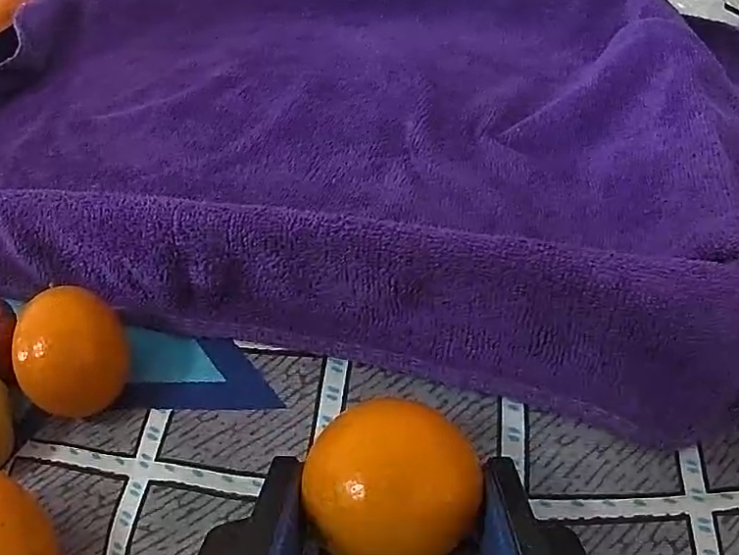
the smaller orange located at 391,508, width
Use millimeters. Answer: About 32 millimeters, judging by the image.
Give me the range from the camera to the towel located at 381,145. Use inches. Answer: It's 7.7 inches away.
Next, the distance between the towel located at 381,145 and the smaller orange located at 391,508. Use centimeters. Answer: Somewhere around 13.3 centimeters.
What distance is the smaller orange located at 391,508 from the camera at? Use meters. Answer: Roughly 0.098 meters from the viewpoint.
